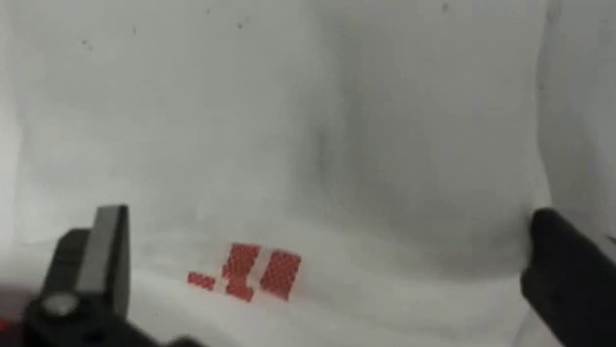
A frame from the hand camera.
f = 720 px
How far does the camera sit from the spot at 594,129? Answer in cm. The spot at 594,129 sits about 26.7 centimetres away.
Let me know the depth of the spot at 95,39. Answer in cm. Maybe 24.4 centimetres.
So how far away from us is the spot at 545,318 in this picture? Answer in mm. Depth: 165 millimetres.
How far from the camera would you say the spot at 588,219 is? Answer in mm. Somewhere near 273 millimetres.
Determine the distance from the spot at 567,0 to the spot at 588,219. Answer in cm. About 7.6 centimetres apart.
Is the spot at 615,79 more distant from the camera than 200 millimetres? yes
